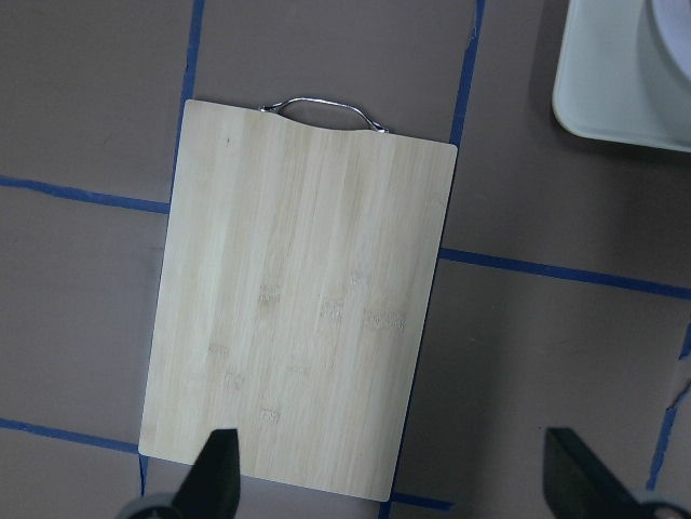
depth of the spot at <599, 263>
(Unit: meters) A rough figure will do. 0.44 meters
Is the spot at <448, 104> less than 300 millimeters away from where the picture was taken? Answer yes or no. no
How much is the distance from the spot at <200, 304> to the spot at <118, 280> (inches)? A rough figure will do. 3 inches
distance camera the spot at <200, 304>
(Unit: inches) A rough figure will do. 18 inches
